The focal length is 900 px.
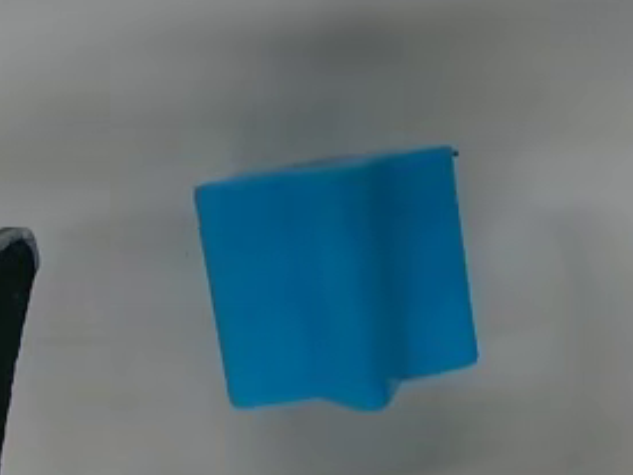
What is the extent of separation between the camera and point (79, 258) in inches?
4.83

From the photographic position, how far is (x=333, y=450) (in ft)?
0.428

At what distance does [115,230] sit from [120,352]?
0.017 metres

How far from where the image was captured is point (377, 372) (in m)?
0.107

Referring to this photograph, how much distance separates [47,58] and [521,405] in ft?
0.270

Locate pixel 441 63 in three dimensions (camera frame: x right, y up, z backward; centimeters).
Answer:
(1.8, 2.5, -13.0)

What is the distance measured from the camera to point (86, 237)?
0.403ft

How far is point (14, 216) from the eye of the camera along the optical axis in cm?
12.1

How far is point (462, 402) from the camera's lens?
0.428 feet

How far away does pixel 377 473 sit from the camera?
0.131m

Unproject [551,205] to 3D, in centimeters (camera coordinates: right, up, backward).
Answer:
(3.4, 0.5, -13.2)

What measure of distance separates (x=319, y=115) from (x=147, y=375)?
44mm

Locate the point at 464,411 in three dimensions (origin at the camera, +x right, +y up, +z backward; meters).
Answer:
(0.021, -0.025, -0.131)

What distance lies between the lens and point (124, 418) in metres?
0.124

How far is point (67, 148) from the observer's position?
4.82 inches

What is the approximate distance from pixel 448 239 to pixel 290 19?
0.040 meters
